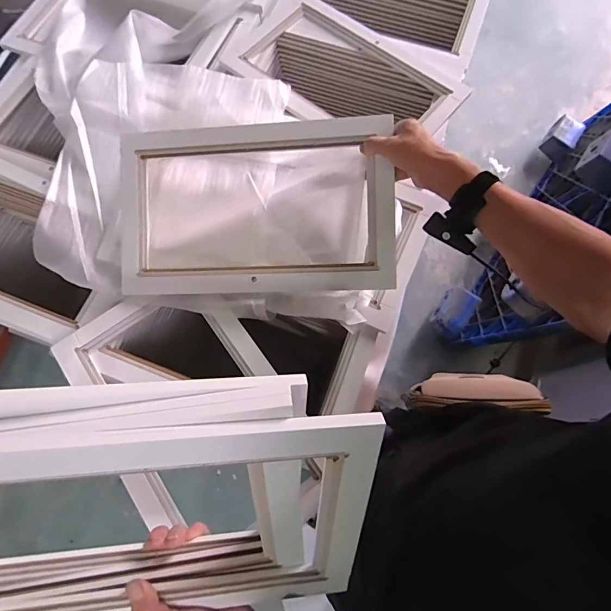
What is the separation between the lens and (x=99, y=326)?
25.00 inches

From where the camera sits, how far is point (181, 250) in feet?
2.069

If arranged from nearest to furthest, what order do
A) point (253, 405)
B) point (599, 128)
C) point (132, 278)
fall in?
point (253, 405), point (132, 278), point (599, 128)

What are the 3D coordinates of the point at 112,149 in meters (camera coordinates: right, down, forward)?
(-0.336, -0.273, 0.693)

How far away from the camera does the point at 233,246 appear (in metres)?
0.624

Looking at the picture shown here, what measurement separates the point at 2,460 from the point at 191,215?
1.532 ft

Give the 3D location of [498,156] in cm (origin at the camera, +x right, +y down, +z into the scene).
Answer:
(94.2, -73.0, 194.1)

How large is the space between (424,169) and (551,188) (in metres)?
1.468

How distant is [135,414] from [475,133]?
2155 mm

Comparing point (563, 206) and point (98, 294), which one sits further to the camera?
point (563, 206)

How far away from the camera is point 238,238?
0.621 m

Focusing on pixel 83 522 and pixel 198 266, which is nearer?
pixel 198 266

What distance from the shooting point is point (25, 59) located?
0.827 m

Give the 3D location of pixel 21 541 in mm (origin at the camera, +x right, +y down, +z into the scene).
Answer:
(-978, 811, 1366)

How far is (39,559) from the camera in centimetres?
40.1

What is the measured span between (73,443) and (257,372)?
0.343 metres

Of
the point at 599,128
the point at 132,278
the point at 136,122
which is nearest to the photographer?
the point at 132,278

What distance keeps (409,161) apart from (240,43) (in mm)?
531

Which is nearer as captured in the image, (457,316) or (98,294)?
(98,294)

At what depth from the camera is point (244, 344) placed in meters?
0.614

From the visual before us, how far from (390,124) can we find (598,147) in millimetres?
999

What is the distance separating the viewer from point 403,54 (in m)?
0.813

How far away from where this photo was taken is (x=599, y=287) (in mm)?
367
